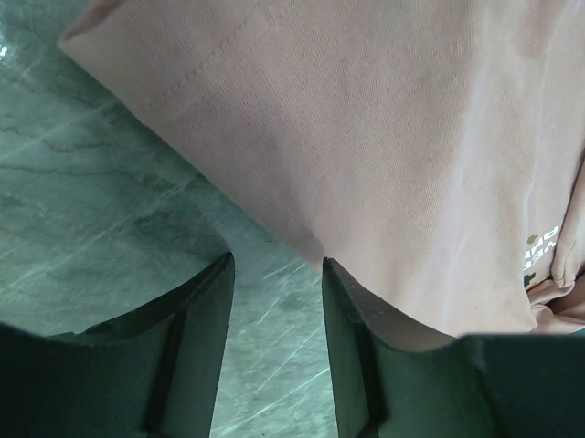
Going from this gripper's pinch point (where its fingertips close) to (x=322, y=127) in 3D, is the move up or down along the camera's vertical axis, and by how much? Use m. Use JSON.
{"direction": "up", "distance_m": 0.049}

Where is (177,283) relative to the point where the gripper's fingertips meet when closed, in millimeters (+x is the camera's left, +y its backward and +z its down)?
(41, 2, 8)

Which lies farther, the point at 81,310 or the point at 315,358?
the point at 315,358

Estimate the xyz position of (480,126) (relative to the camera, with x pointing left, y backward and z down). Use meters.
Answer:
(-0.082, -0.154, -0.041)

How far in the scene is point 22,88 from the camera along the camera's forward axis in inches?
3.38

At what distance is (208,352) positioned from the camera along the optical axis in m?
0.108

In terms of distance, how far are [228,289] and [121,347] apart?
8.6 cm

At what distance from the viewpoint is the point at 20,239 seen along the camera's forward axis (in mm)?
108

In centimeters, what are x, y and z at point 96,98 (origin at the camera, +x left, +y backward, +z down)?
(5.1, -9.4, -3.3)

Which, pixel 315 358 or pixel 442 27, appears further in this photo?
pixel 315 358

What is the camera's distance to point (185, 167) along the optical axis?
0.117 meters

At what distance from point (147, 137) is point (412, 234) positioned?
0.421ft

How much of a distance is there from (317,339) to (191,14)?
193 mm

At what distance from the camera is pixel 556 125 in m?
0.180

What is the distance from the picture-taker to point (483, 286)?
0.864ft

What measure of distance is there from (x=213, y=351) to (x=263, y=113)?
0.252 feet

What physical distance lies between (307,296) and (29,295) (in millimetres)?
122

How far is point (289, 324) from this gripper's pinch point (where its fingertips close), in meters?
0.067

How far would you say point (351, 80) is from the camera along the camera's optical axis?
114 millimetres

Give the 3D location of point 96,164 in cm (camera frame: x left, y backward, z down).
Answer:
(5.7, -10.4, -1.7)

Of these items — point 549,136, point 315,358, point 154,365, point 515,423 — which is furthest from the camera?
point 315,358

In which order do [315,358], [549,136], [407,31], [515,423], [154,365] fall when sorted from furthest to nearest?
[315,358]
[549,136]
[407,31]
[154,365]
[515,423]

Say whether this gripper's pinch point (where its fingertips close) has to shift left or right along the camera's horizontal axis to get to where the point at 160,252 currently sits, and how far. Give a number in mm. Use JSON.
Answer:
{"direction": "left", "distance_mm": 43}

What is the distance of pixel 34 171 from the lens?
9.8 cm

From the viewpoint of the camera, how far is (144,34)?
0.084 m

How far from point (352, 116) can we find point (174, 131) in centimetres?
5.9
